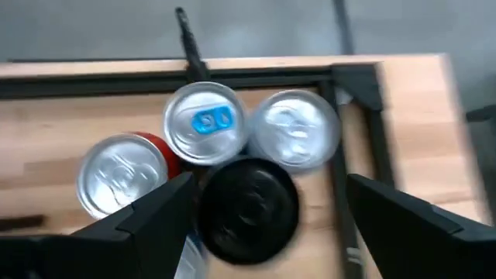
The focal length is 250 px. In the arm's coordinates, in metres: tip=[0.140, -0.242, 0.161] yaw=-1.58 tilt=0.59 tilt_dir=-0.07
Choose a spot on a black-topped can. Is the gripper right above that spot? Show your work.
Black-topped can: at (248, 203)
Spot straight below the gripper: (271, 184)
Gap right in the picture ≈ -0.012 m
Gap up in the picture ≈ -0.010 m
Picture right, in the arm's axes = (cos(yaw), sin(yaw)) = (cos(-1.58), sin(-1.58)) = (-0.009, -1.000)
Picture up, in the arm's axes = (-sin(yaw), cos(yaw)) = (1.000, -0.009)
Move = gap right × picture right + gap up × picture up = -0.012 × (-0.009, -1.000) + (-0.010) × (1.000, -0.009) = (-0.010, 0.012) m
New position = tip + move = (0.140, -0.242) + (-0.010, 0.012) = (0.130, -0.230) m
Distance to move = √((-0.010)² + 0.012²) = 0.016 m
Lined up (within 0.02 m)? 0.016 < 0.02, so yes
